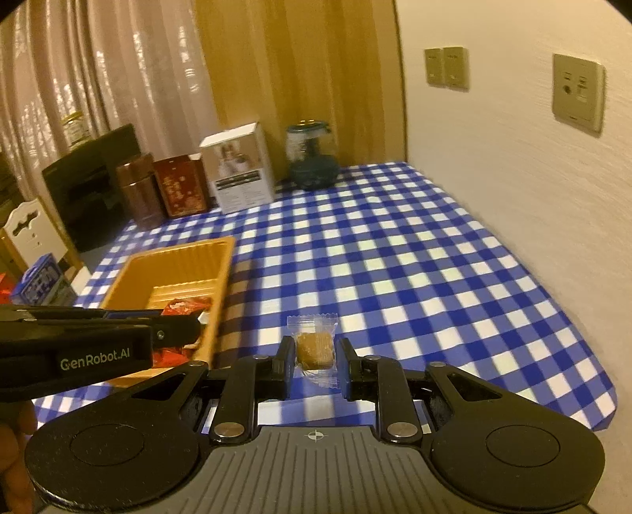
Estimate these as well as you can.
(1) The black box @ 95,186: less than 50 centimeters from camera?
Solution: No
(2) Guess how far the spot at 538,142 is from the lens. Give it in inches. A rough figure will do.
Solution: 12 inches
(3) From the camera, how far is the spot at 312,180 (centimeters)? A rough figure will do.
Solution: 69 centimeters
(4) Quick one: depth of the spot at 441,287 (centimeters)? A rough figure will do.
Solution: 39 centimeters
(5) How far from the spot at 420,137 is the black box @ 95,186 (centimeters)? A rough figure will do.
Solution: 101 centimeters
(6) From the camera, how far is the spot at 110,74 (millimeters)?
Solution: 1057 millimeters
